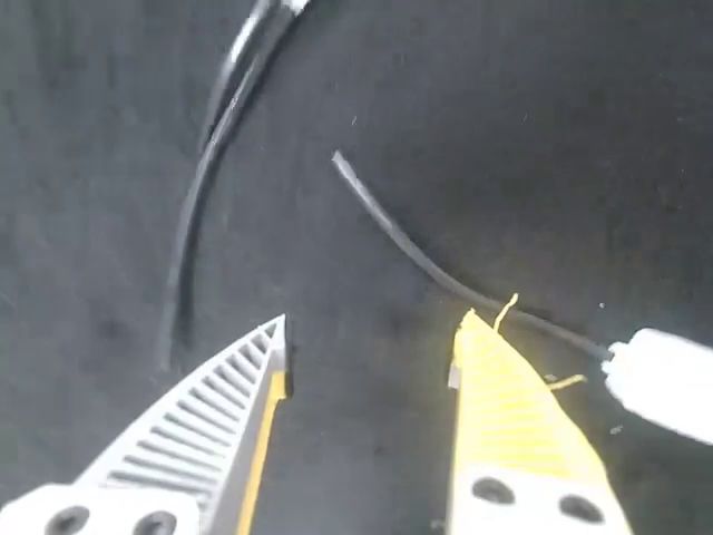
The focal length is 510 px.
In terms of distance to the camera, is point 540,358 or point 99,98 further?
point 540,358

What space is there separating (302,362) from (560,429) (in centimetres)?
11.3

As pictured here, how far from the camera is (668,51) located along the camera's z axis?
15.6cm

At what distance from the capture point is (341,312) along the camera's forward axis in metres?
0.181

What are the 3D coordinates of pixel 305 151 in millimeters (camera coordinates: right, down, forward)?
(-12, -35, 162)

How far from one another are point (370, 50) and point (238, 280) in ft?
0.283

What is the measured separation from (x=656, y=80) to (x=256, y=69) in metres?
0.124

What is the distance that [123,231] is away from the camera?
169 millimetres

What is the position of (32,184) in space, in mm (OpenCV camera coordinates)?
(-100, -24, 163)

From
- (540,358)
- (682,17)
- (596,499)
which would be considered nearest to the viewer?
(596,499)

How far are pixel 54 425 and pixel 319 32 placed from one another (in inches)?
6.78

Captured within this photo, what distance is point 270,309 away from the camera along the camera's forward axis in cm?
18.0

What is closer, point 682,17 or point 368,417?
point 682,17

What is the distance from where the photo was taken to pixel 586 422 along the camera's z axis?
0.206m

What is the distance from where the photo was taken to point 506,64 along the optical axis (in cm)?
15.5

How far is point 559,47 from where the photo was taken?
154mm

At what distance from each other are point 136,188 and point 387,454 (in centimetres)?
13.6

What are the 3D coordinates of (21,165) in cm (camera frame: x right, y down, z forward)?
(-10.2, -3.0, 16.1)

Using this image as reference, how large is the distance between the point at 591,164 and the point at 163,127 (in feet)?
0.451

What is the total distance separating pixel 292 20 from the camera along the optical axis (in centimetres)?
14.8

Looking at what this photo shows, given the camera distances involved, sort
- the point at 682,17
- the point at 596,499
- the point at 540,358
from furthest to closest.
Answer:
the point at 540,358, the point at 682,17, the point at 596,499

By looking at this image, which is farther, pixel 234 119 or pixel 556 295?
pixel 556 295

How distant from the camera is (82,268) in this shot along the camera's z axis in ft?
0.569
